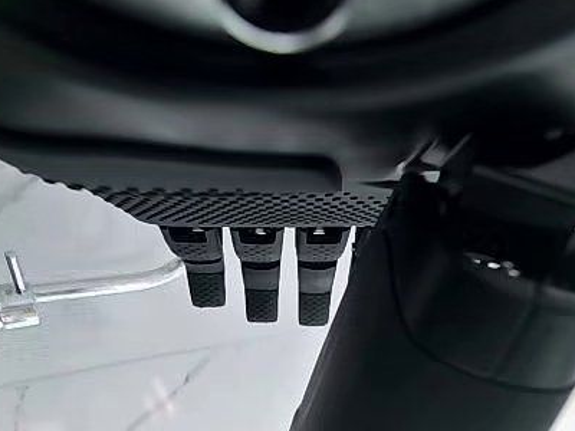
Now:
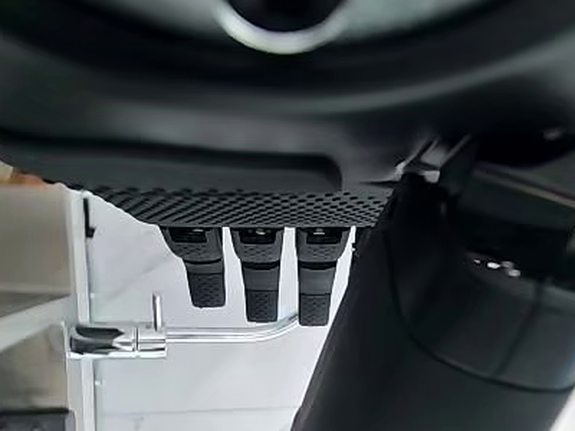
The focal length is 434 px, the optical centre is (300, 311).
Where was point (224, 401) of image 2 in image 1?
[122, 352]
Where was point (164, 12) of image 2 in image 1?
on the gripper
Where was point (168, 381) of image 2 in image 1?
[51, 342]
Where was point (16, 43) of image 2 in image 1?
on the gripper
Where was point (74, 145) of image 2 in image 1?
on the gripper
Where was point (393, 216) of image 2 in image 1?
on the gripper
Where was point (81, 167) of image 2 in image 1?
on the gripper
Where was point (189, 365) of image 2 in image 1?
[72, 321]
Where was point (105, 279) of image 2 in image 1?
out of view
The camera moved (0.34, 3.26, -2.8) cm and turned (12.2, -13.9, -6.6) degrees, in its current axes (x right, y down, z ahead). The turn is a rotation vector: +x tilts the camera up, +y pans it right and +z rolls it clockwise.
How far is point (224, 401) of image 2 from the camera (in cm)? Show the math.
Match in image 1: (122, 352)
Lens distortion: small
Without the rotation = (122, 352) rotated by (-12.2, 13.9, 6.6) degrees = (223, 428)
Parallax in y = 428 - 401 = 27 px
Pixels from centre = 428 - 311 = 117 px
Depth = (focal length * move down - pixels from centre * move ahead) / parallax = (434 * 3.26 - 117 * (-2.8)) / 27 = (1414.84 - (-327.6)) / 27 = 1742.44 / 27 = 64.5 cm
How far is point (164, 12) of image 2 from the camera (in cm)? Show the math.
Match in image 1: it moves with the camera, so can't triangulate
Depth: about 4.3 cm
